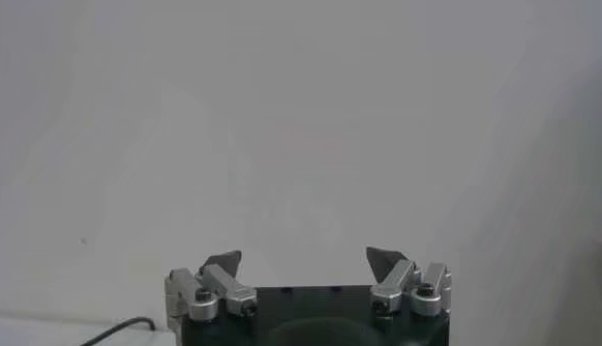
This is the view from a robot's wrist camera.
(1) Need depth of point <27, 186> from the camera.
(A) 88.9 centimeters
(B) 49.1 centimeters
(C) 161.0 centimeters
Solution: B
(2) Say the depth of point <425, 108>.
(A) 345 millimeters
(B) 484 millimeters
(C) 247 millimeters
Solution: B
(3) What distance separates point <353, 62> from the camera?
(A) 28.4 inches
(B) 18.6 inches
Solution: B
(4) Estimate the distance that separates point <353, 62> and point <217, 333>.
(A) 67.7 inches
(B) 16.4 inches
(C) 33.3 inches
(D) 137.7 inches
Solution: B
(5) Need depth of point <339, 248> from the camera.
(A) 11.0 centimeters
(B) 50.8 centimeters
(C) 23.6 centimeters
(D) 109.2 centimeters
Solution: B
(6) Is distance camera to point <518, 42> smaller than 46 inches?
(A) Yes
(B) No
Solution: A
